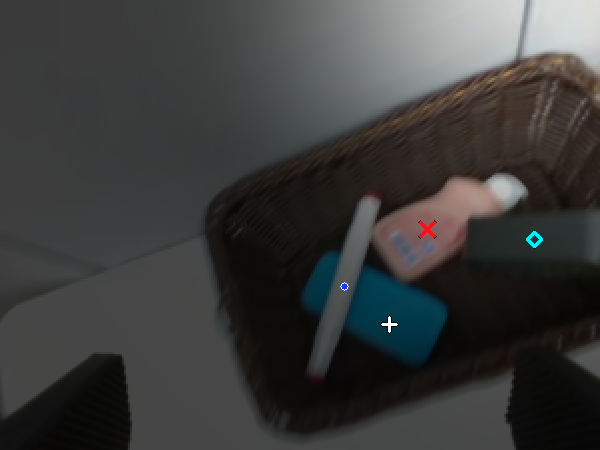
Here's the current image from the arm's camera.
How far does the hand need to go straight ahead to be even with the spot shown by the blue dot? Approx. 27.1 centimeters.
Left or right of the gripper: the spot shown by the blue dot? Right!
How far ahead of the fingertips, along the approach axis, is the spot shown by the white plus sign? That'd be 26.4 centimeters.
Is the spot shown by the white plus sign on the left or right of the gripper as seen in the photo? Going by the photo, right.
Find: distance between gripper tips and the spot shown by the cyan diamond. 27.3 centimeters from the fingertips.
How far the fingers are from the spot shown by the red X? Close to 32.0 centimeters.
